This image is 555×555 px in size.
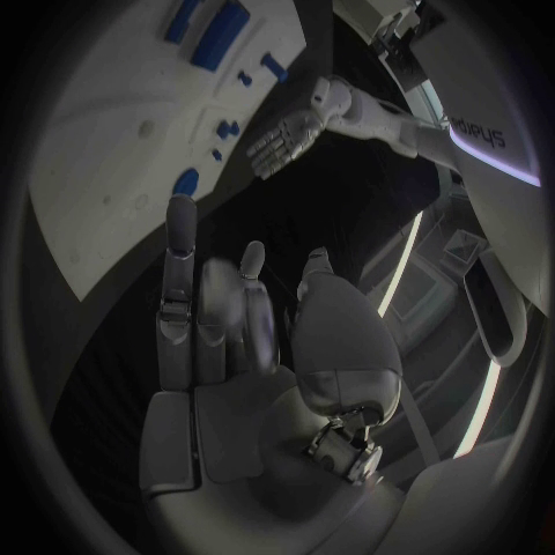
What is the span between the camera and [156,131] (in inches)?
4.69

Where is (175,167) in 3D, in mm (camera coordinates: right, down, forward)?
(-165, -148, 206)

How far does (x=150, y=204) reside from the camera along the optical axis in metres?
0.210

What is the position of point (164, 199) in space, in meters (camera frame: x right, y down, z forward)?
(-0.208, -0.119, 0.241)

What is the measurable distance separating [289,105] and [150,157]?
453 mm

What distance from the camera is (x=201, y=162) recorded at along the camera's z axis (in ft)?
0.885

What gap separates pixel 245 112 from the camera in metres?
0.251

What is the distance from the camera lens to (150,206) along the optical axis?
0.214m

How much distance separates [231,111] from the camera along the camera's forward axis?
0.700 feet

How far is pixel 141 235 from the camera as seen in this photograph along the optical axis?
0.239 m

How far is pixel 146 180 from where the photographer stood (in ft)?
0.532

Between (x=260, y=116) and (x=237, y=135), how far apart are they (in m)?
0.081

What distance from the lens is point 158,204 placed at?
0.765 feet

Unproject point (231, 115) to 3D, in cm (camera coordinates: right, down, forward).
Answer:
(-7.7, -23.9, 22.2)
